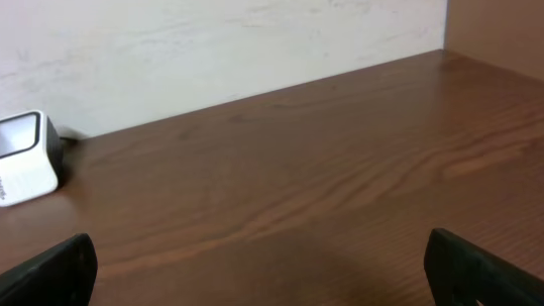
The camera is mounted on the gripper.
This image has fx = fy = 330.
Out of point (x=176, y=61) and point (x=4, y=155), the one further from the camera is point (x=176, y=61).
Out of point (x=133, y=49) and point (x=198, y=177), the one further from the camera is point (x=133, y=49).
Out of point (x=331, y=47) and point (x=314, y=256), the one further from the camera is point (x=331, y=47).
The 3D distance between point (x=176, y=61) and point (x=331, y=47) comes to 0.294 m.
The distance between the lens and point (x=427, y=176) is 0.376 m.
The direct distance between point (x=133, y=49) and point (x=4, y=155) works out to 0.242 m.
